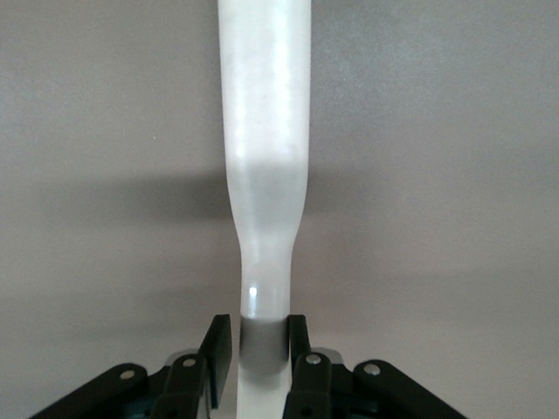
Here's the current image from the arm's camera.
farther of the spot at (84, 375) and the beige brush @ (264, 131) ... The spot at (84, 375)
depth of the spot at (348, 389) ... 10.8 cm
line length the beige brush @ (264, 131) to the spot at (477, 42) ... 13.1 cm
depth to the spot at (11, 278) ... 23.1 cm
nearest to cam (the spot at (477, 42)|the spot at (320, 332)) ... The spot at (477, 42)
